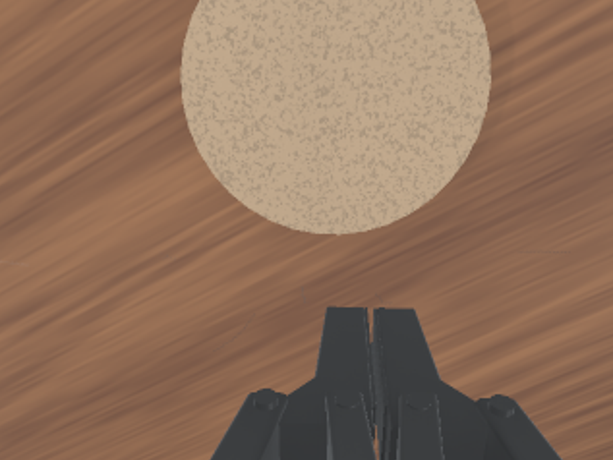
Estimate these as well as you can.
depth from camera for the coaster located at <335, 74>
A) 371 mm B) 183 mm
B)
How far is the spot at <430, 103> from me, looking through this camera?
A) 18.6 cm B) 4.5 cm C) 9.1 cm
A)
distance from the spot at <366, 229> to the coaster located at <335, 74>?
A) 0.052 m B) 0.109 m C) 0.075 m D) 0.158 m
A)
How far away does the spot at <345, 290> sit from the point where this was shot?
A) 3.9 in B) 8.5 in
B)
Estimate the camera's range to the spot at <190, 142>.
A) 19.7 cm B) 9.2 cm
A)
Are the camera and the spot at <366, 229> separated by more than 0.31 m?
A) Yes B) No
B)
